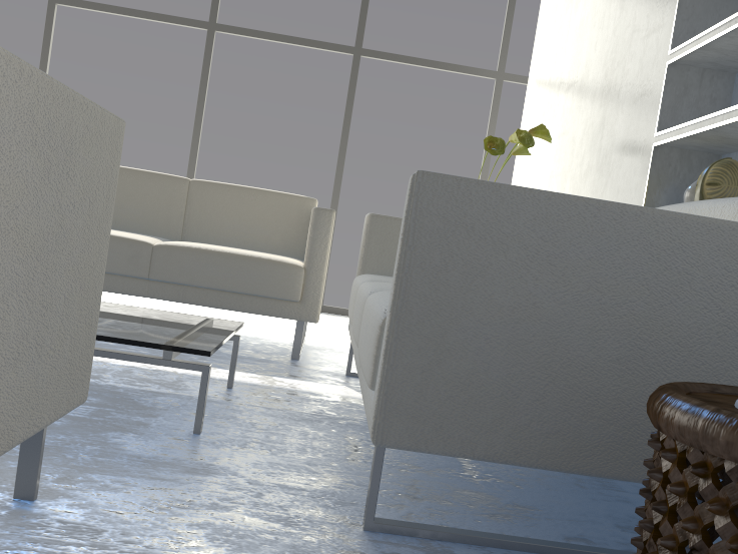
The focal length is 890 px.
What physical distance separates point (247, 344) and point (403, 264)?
2367mm

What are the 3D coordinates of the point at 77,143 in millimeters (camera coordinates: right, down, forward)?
(-366, -167, 1126)

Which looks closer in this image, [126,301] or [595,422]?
[595,422]

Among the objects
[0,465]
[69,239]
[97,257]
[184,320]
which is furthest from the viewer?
[184,320]

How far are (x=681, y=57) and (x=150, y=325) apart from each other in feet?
5.57

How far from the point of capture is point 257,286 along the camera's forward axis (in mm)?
3365

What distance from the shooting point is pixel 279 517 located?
1452 millimetres

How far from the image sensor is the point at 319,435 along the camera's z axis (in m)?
2.13

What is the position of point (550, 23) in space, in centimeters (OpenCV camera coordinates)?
(93, -130, 457)

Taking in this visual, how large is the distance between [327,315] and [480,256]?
4.48 metres

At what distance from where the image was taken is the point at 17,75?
0.90 m

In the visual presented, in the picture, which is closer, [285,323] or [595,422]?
[595,422]

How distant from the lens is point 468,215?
4.54 ft

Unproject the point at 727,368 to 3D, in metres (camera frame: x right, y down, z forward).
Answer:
(0.57, 0.15, 1.41)

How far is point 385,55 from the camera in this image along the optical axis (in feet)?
19.3

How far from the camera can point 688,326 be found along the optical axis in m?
1.40

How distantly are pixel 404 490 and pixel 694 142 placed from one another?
4.85 ft

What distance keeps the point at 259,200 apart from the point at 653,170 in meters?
1.83

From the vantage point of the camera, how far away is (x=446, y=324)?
139 centimetres

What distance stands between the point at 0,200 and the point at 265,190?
308 centimetres

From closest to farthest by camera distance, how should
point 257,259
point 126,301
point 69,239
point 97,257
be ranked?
1. point 69,239
2. point 97,257
3. point 257,259
4. point 126,301

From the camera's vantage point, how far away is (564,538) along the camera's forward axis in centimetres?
157

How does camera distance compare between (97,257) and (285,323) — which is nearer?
(97,257)
